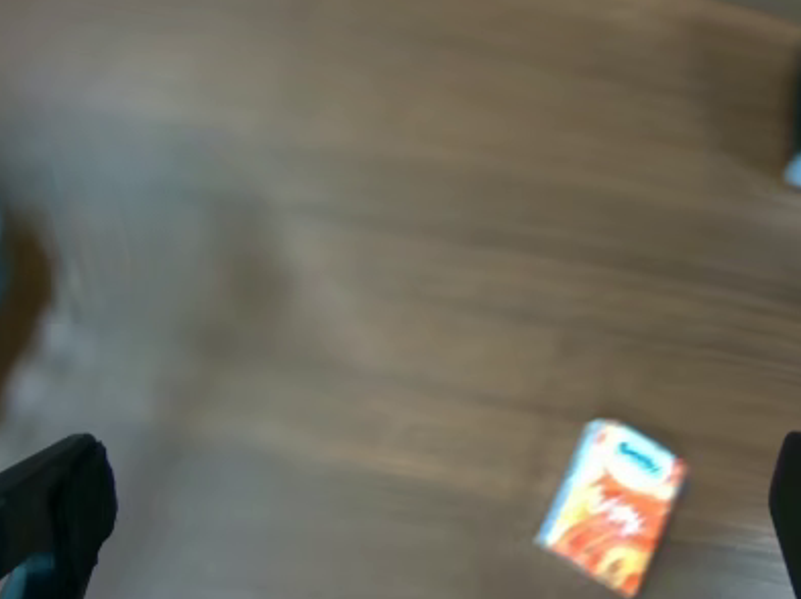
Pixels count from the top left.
Relative to where the gripper currently aims, the small orange box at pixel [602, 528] lies 8.3 cm to the right and 21.4 cm down.
